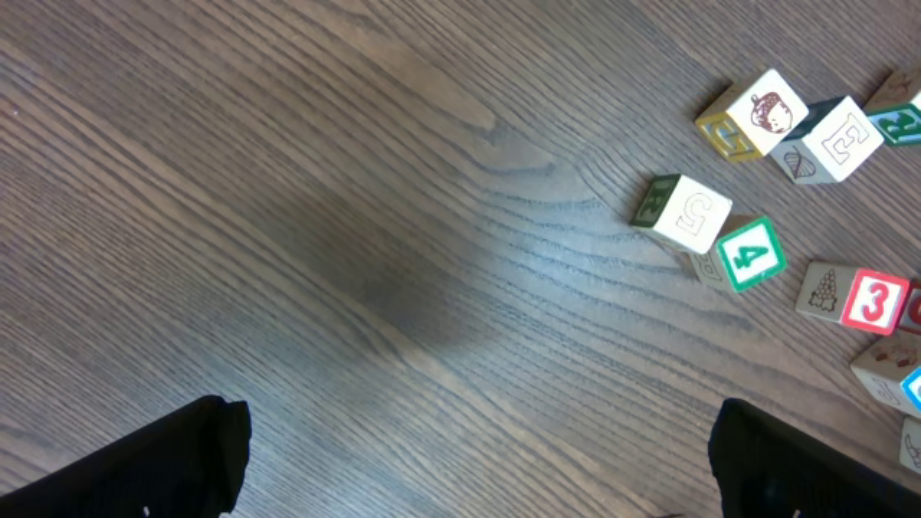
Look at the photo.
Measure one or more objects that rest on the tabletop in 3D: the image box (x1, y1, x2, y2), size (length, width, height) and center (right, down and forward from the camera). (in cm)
wooden alphabet block: [695, 69, 809, 161]; [3.6, 3.4, 3.1]; [14.3, -7.2, 23.6] cm
wooden alphabet block: [630, 174, 732, 253]; [3.5, 3.2, 3.1]; [10.9, -2.3, 24.0] cm
wooden alphabet block: [796, 262, 909, 335]; [3.4, 3.0, 3.1]; [20.8, 2.0, 25.0] cm

